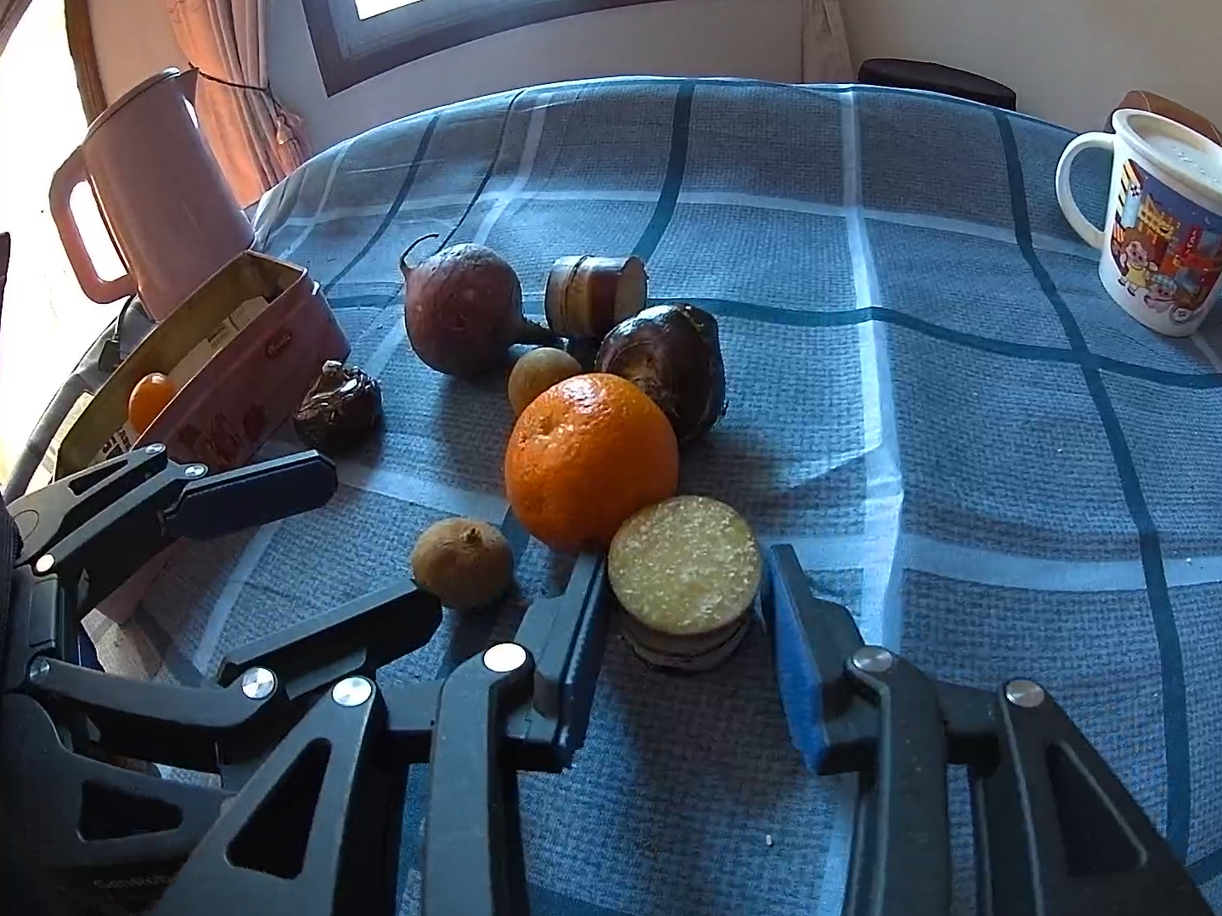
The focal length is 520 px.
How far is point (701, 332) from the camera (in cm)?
15.2
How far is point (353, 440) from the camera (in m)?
0.17
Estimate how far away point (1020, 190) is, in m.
0.24
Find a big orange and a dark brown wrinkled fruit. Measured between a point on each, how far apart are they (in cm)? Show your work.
Big orange: at (590, 446), depth ~ 11.8 cm
Dark brown wrinkled fruit: at (666, 351), depth ~ 15.1 cm
Offset in the image plane ~ 3.1 cm
Depth offset = 15.1 - 11.8 = 3.3 cm
Distance = sqrt(offset in the image plane**2 + depth offset**2) = sqrt(3.1**2 + 3.3**2) = 4.5 cm
